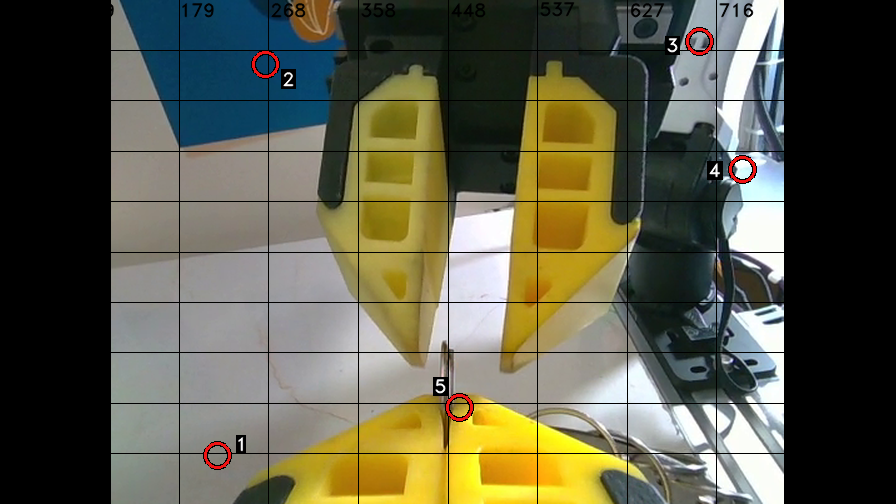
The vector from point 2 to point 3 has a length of 506 millimetres.
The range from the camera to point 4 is 623 millimetres.
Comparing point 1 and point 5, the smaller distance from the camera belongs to point 5.
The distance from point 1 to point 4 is 654 millimetres.
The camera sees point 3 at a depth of 327 millimetres.
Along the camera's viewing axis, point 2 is 617 millimetres out.
